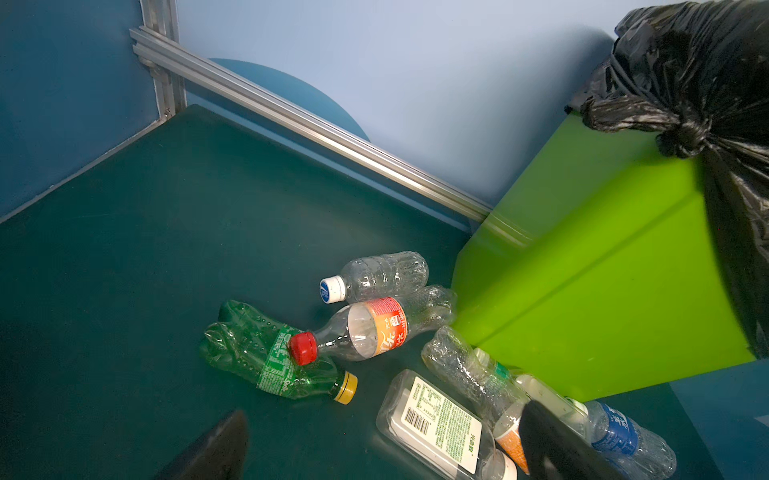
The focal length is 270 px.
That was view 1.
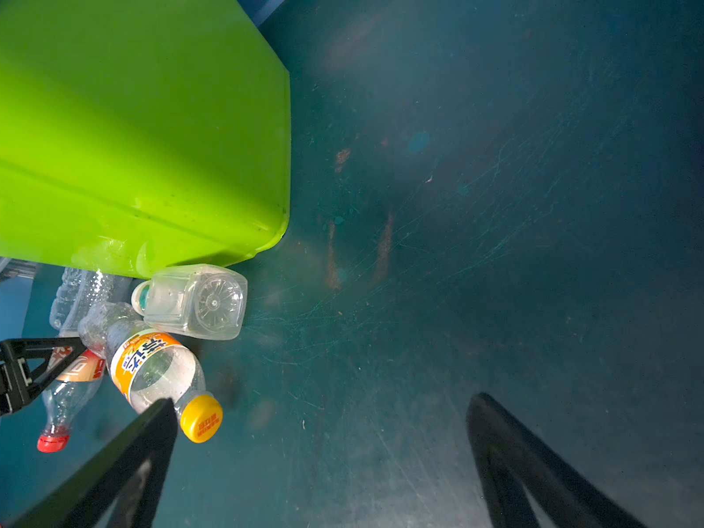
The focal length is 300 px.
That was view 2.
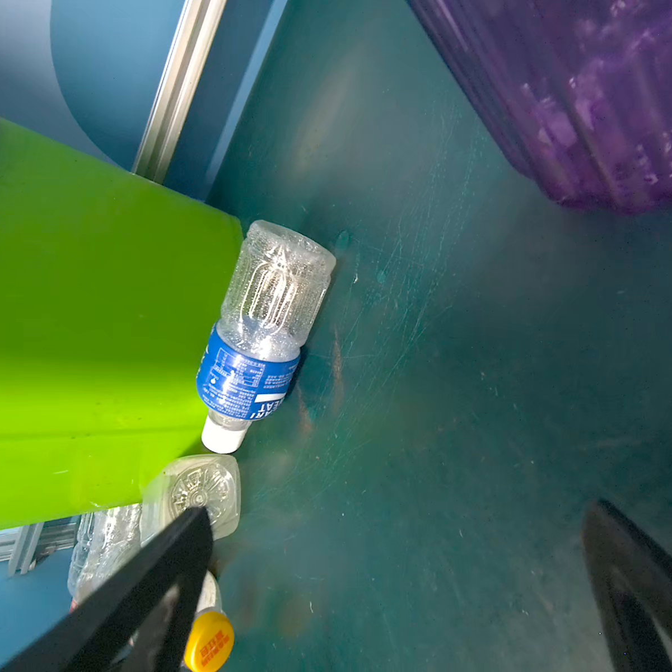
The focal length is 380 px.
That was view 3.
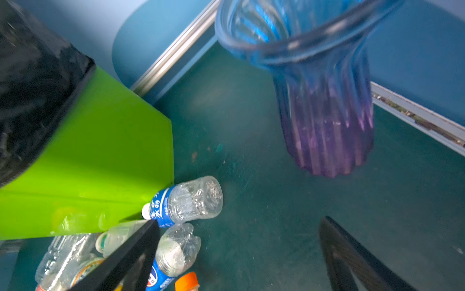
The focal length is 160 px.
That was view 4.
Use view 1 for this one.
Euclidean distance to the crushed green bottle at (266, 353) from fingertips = 187 mm
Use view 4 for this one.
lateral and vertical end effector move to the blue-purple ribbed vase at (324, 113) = 71 mm right, 44 mm up
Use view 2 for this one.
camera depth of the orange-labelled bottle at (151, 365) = 267 mm
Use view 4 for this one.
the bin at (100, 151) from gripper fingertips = 262 mm
